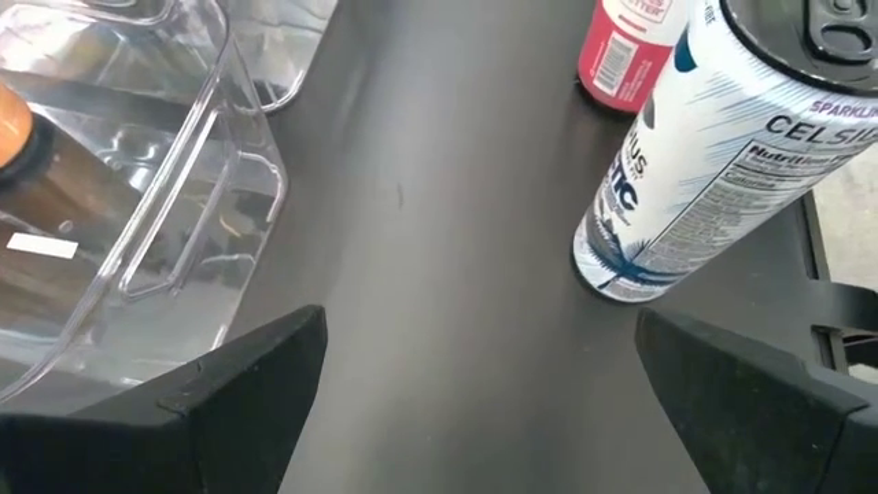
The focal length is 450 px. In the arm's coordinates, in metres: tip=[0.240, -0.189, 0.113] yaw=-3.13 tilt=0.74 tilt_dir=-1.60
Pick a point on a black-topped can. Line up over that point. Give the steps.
Black-topped can: at (757, 118)
Where the gripper would land: (455, 380)
Offset right in the image ≈ 0.066 m
Offset up in the image ≈ 0.045 m
Image right, in the arm's axes = (cos(yaw), sin(yaw)) = (cos(-3.13), sin(-3.13)) = (-1.000, -0.012)
Image up, in the arm's axes = (-sin(yaw), cos(yaw)) = (0.012, -1.000)
Move = offset right × image right + offset up × image up = 0.066 × (-1.000, -0.012) + 0.045 × (0.012, -1.000) = (-0.065, -0.046) m
Goal = tip + move = (0.240, -0.189) + (-0.065, -0.046) = (0.175, -0.235) m
Length of the move = √((-0.065)² + (-0.046)²) = 0.080 m
Lined up to begin with (within 0.02 m)? 0.080 ≥ 0.02, so no
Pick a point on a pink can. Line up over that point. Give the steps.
Pink can: at (638, 26)
Where the gripper would land: (455, 380)
Offset right in the image ≈ 0.090 m
Offset up in the image ≈ 0.162 m
Image right, in the arm's axes = (cos(yaw), sin(yaw)) = (cos(-3.13), sin(-3.13)) = (-1.000, -0.012)
Image up, in the arm's axes = (-sin(yaw), cos(yaw)) = (0.012, -1.000)
Move = offset right × image right + offset up × image up = 0.090 × (-1.000, -0.012) + 0.162 × (0.012, -1.000) = (-0.088, -0.163) m
Goal = tip + move = (0.240, -0.189) + (-0.088, -0.163) = (0.152, -0.352) m
Length of the move = √((-0.088)² + (-0.163)²) = 0.185 m
Lined up to begin with (within 0.02 m)? 0.185 ≥ 0.02, so no
